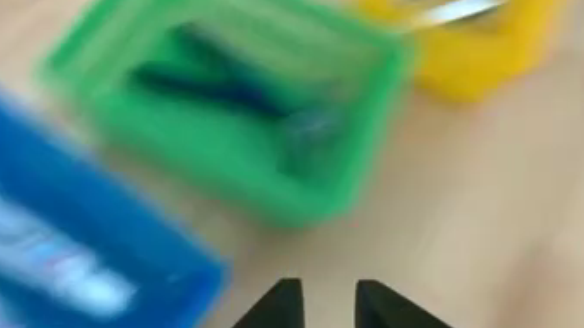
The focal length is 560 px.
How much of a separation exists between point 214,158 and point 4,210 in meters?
0.104

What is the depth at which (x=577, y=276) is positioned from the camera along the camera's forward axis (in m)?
0.316

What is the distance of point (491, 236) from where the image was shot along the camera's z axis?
1.044 feet

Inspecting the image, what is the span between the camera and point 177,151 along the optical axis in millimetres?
252

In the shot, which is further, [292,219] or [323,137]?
[323,137]

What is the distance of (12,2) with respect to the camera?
33.5 centimetres

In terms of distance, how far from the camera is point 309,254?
29.2 centimetres

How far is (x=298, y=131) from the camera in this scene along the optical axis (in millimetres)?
320

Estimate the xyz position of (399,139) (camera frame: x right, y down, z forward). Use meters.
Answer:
(0.064, -0.014, 0.339)

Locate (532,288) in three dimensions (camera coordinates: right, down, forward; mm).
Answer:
(133, 69, 307)

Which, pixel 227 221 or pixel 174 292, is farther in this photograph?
pixel 227 221

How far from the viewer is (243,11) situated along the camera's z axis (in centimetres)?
31.9

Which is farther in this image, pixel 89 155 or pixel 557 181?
pixel 557 181

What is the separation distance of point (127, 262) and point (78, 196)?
0.122 feet

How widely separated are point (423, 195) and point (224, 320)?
135mm

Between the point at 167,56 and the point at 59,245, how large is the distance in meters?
0.133

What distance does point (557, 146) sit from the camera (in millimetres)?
361
